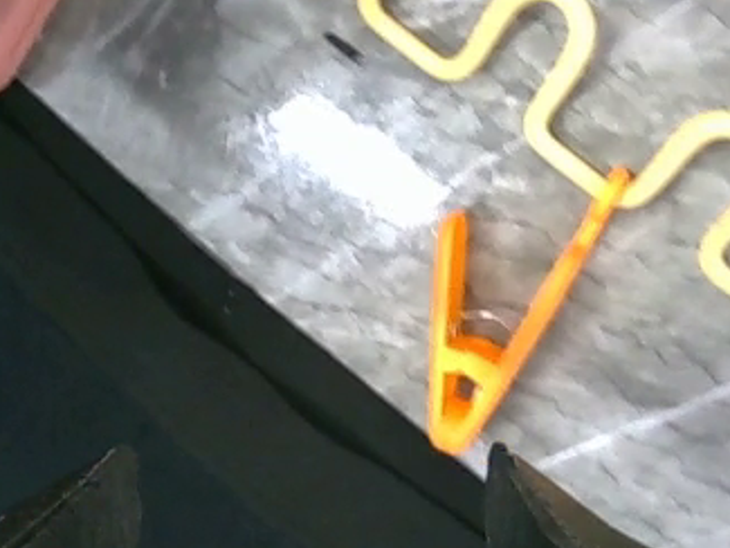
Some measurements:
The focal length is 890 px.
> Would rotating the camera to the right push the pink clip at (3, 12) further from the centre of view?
yes
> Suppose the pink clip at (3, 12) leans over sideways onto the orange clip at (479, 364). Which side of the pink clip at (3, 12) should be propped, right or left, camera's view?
right
